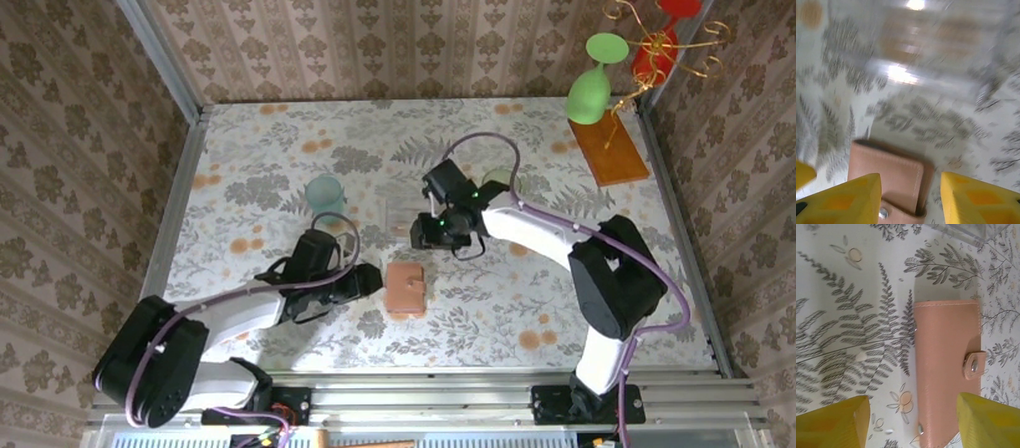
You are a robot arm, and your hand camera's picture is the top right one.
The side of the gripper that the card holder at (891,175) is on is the left.
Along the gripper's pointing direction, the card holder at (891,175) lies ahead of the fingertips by 4.7 centimetres.
